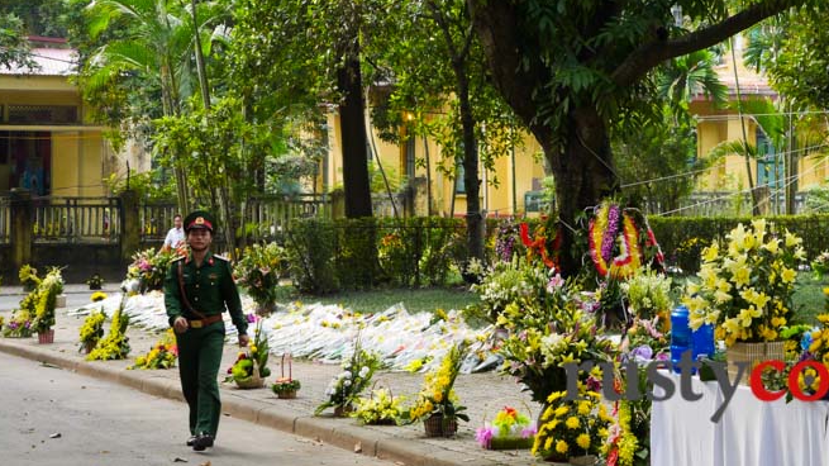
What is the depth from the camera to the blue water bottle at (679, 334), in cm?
841.4
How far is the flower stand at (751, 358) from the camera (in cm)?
751.6
